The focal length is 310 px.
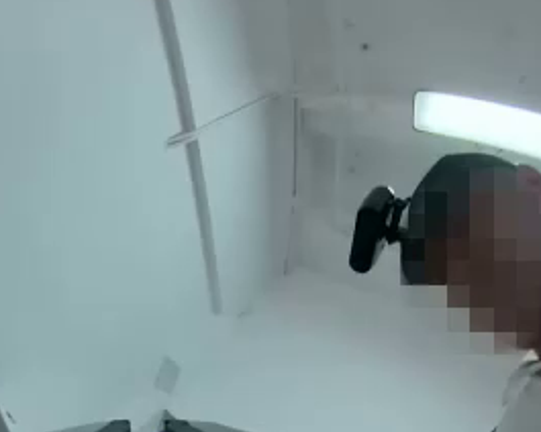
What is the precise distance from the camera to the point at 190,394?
170.0 cm

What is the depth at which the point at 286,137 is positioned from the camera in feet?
7.570

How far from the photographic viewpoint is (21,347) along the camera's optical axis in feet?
2.809

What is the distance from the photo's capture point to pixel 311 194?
104.05 inches

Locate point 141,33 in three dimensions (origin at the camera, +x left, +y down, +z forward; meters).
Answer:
(0.460, -0.778, 1.144)

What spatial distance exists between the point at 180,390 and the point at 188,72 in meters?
1.828

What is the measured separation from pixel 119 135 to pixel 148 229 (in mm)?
466

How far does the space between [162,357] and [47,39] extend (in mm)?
1771

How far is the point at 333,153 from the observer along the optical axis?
244.7 centimetres

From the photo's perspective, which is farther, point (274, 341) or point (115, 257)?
point (274, 341)

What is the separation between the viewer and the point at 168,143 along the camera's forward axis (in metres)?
1.393

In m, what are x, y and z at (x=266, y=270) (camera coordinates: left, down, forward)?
(0.023, 0.425, 2.504)

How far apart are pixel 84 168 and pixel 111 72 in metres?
0.394

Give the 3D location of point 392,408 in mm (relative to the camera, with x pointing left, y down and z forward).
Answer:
(-848, 1131, 1793)

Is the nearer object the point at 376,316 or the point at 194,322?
the point at 194,322

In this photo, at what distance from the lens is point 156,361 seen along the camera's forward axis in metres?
1.655

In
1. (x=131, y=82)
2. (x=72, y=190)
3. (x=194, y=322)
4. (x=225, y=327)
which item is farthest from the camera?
(x=225, y=327)

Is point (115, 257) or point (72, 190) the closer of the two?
point (72, 190)

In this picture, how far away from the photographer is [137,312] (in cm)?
142.9

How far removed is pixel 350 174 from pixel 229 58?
124.6cm

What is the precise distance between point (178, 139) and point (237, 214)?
680 millimetres

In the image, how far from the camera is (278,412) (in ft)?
5.533

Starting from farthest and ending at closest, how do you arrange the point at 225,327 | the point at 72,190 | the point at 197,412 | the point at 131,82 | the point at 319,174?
1. the point at 319,174
2. the point at 225,327
3. the point at 197,412
4. the point at 131,82
5. the point at 72,190
